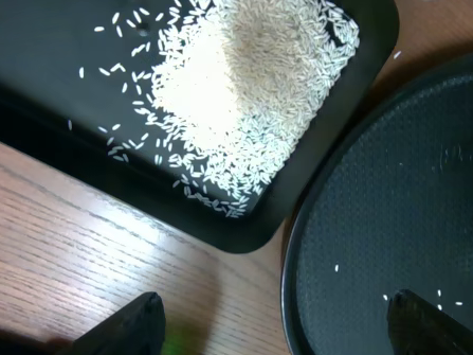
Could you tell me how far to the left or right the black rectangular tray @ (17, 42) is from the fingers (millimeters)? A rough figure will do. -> Left 158 millimeters.
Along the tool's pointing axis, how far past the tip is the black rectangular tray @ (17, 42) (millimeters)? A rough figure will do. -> ~153 millimeters.
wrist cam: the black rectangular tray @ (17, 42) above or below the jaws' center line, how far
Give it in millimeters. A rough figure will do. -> Up 60 millimeters.
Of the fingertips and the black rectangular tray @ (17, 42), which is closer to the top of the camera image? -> The black rectangular tray @ (17, 42).
